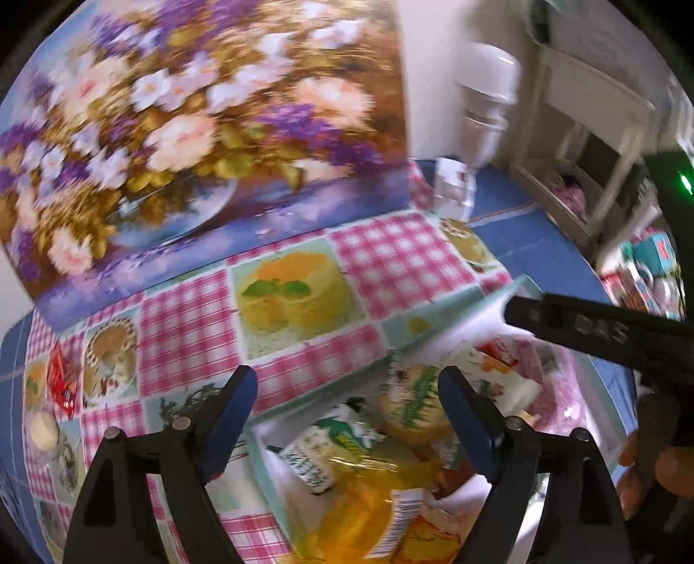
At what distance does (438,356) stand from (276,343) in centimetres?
14.1

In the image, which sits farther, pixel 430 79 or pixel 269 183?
pixel 430 79

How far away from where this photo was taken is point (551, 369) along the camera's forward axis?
6.37 inches

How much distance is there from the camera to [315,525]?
0.141 m

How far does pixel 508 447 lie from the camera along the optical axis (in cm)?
6.1

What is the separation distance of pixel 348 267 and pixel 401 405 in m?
0.159

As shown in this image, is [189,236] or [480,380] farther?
[189,236]

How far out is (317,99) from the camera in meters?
0.205

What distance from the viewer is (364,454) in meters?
0.152

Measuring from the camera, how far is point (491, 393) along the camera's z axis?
0.509ft

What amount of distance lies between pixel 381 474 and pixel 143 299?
31.3 cm

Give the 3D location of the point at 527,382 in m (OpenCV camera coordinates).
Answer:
(0.132, 0.061, 0.155)

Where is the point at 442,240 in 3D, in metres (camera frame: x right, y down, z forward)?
(0.111, -0.066, 0.289)

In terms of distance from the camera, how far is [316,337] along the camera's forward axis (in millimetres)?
229

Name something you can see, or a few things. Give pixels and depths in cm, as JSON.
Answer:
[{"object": "yellow packet", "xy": [368, 481], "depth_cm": 11.9}, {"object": "green-and-white packet", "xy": [325, 442], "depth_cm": 15.8}]

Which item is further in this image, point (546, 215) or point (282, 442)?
point (546, 215)

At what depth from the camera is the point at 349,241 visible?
29.0cm

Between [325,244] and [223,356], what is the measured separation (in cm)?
15.9
